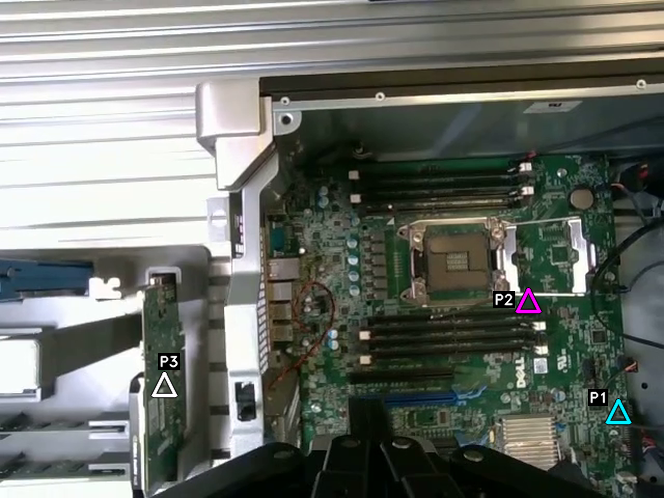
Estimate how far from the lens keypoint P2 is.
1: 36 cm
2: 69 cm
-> 1
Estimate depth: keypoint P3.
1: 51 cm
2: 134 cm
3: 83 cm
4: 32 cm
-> 4
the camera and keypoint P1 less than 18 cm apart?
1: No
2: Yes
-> 1
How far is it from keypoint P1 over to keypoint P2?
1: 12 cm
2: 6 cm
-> 1
